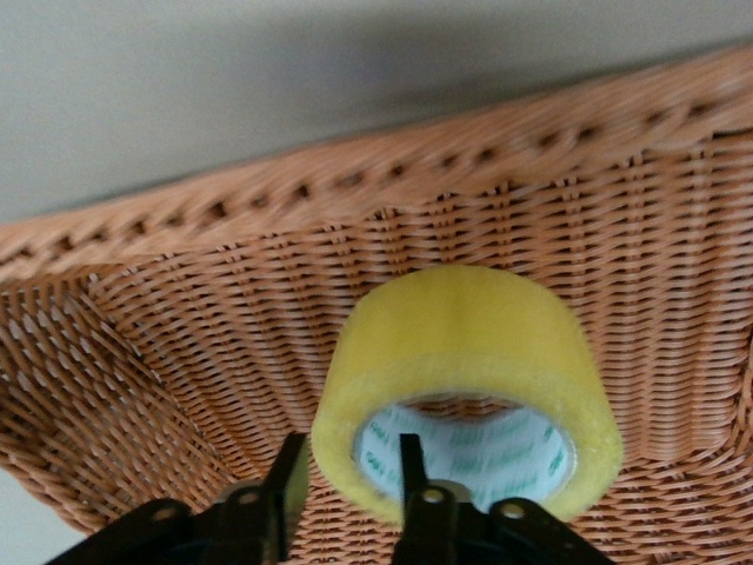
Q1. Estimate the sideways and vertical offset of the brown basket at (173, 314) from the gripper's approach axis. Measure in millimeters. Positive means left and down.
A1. (+82, -47)

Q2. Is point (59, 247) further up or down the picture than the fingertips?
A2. up

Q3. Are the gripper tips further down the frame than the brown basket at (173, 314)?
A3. yes

